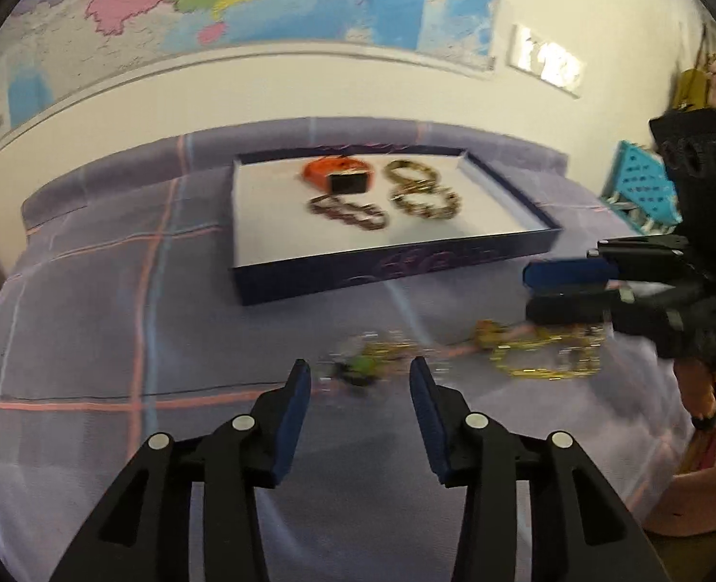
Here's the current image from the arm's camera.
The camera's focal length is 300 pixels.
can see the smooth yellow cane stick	Nope.
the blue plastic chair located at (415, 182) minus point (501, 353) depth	Not in frame.
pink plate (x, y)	Not in the image.
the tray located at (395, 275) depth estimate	20 cm.
